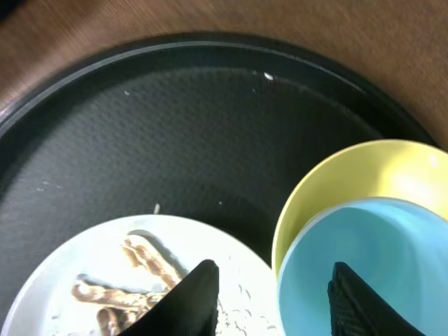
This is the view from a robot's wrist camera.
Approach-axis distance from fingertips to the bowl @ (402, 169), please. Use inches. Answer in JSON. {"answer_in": 3.1}
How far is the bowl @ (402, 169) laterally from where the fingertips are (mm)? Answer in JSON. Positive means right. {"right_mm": 70}
